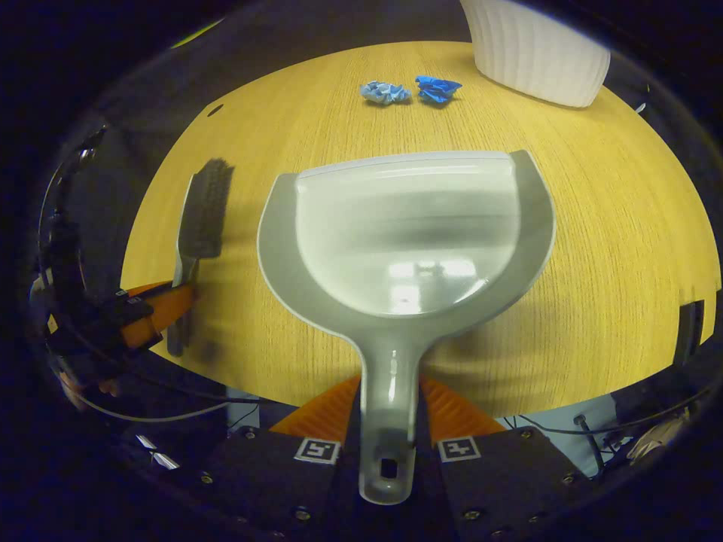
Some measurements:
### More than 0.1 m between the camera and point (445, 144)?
yes

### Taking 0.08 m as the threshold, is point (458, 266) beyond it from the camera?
yes

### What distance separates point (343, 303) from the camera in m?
0.173 m

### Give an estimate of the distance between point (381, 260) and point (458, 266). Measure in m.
0.054 m

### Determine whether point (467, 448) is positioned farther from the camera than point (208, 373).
no

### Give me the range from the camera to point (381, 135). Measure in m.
0.201 m

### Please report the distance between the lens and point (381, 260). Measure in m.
0.171 m

